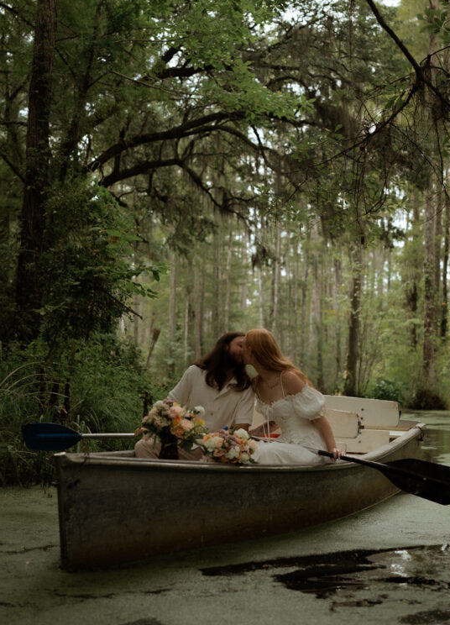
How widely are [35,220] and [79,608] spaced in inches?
252

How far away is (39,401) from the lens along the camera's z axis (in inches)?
256

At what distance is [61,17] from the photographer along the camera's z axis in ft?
38.7

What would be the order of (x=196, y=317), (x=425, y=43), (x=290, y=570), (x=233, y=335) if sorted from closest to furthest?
(x=290, y=570) < (x=233, y=335) < (x=425, y=43) < (x=196, y=317)

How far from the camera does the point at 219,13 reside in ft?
37.7

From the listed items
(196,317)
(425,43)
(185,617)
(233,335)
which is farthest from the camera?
(196,317)

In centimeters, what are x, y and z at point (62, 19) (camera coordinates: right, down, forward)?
(-243, -437, 1179)

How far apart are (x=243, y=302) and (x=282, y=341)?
5845 mm

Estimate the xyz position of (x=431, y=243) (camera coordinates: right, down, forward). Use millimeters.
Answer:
(4966, -1670, 19126)

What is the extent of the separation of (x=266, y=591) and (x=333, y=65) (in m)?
10.7

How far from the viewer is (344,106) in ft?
41.8

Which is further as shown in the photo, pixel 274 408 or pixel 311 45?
pixel 311 45

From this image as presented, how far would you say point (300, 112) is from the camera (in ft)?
42.1

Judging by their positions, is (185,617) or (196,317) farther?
(196,317)

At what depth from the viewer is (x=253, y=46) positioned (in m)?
13.1

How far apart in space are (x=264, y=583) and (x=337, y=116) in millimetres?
10178

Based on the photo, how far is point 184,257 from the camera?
14956 millimetres

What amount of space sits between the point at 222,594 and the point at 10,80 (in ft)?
37.6

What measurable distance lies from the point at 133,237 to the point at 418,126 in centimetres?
316

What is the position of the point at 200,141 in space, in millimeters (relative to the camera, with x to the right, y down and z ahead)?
(-440, -3039, 14082)

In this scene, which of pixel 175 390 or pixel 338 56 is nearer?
pixel 175 390

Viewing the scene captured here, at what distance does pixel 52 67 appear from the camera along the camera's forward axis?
985cm

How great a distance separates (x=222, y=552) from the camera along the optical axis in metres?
4.33
